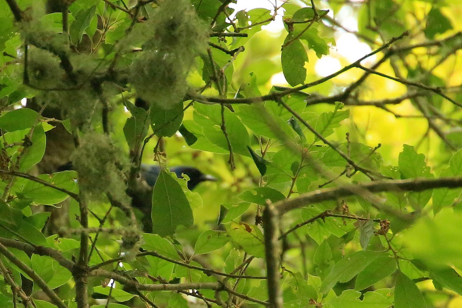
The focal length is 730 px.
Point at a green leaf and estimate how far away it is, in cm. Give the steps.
Position in the image: (169, 206)
Endpoints: (166, 171), (171, 234)
Size in pixels = √((171 − 166)² + (234 − 171)²) = 63 px
Physical size ≈ 7.6 cm
Distance = focal length × physical size / size in pixels = 730 × 7.6 / 63 = 88.1 cm
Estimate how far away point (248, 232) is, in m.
0.839
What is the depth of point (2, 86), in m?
0.876
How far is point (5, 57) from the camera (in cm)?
92.1
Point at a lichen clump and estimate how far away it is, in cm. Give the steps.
Position in the image: (99, 167)
Endpoints: (86, 134), (116, 199)
Size in pixels = √((116 − 86)² + (199 − 134)²) = 72 px
Physical size ≈ 7.6 cm
Distance = focal length × physical size / size in pixels = 730 × 7.6 / 72 = 77.1 cm
